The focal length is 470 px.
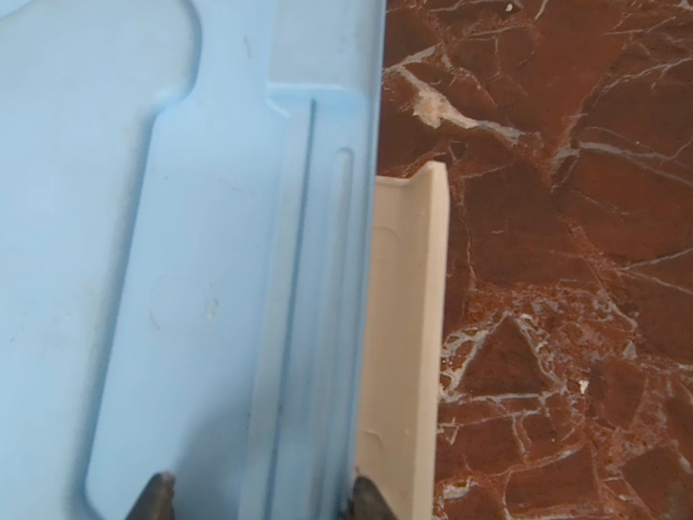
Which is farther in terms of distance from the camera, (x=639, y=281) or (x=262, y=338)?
(x=639, y=281)

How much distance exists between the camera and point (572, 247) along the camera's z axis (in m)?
0.29

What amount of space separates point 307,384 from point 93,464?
57 millimetres

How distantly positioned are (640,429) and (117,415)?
26.4cm

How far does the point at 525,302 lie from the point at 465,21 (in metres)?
0.17

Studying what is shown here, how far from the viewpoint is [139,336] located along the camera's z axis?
10.9 centimetres

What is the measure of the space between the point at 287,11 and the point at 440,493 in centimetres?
23.7

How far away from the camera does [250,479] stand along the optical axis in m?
0.09

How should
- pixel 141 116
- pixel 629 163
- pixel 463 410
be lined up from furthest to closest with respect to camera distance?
pixel 629 163 > pixel 463 410 > pixel 141 116

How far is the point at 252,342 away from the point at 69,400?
0.159 feet

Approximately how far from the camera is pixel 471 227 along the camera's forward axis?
0.29 m

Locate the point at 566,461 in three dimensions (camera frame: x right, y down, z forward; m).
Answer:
(0.107, 0.094, 0.271)

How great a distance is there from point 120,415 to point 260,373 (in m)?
0.04

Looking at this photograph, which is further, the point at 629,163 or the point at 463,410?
the point at 629,163

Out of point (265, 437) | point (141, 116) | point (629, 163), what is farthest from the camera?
point (629, 163)

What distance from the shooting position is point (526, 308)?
28.3 centimetres

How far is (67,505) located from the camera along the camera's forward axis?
10.4cm

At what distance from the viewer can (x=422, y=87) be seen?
0.30 meters

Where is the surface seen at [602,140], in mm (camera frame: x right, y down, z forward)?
(143, -66, 302)

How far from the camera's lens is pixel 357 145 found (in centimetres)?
10.7

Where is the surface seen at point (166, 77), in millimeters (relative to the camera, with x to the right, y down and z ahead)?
(-50, -47, 121)

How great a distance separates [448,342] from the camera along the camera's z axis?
0.28m
